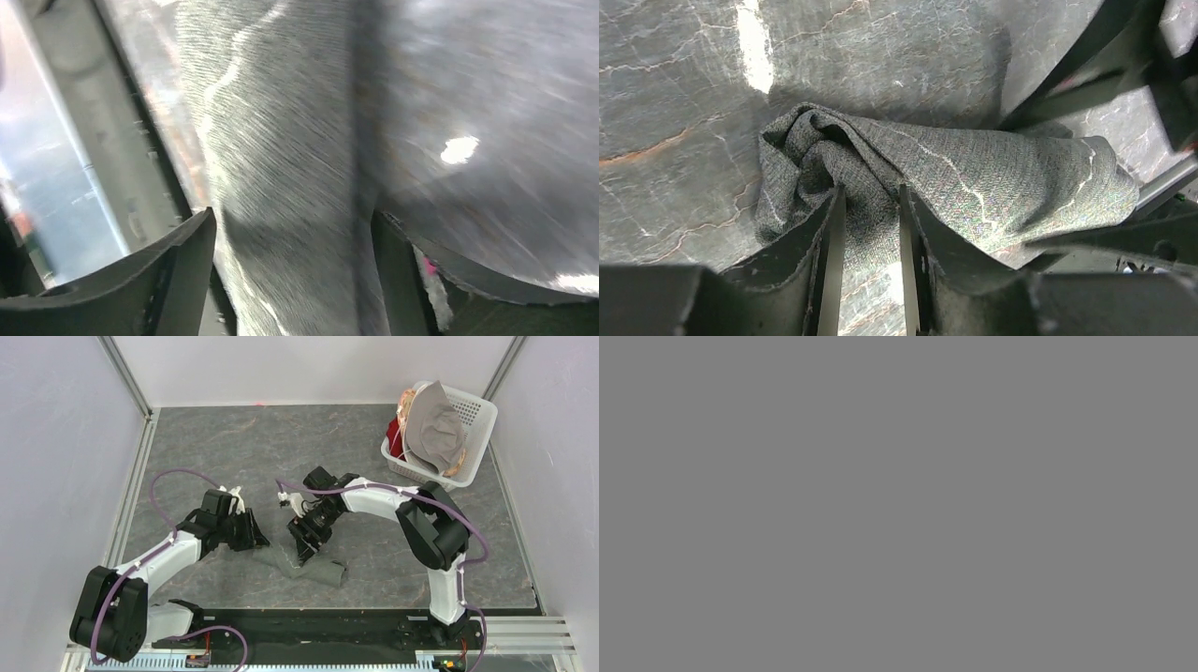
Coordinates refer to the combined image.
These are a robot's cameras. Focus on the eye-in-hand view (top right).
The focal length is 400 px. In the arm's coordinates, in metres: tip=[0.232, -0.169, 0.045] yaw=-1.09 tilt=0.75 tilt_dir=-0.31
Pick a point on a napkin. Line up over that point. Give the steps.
Napkin: at (983, 176)
Spot straight below the gripper: (871, 196)
Gap right in the image ≈ 0.053 m
Gap up in the image ≈ -0.004 m
Image right, in the arm's axes = (cos(yaw), sin(yaw)) = (cos(-1.09), sin(-1.09)) = (0.462, -0.887)
Image up, in the arm's axes = (-sin(yaw), cos(yaw)) = (0.887, 0.462)
Move = gap right * image right + gap up * image up = 0.053 * (0.462, -0.887) + (-0.004) * (0.887, 0.462) = (0.021, -0.049) m
Target = tip + move = (0.232, -0.169) + (0.021, -0.049) = (0.253, -0.218) m
Distance to move = sqrt(0.021^2 + (-0.049)^2) = 0.053 m
Already lined up (within 0.02 m)? 0.053 >= 0.02, so no
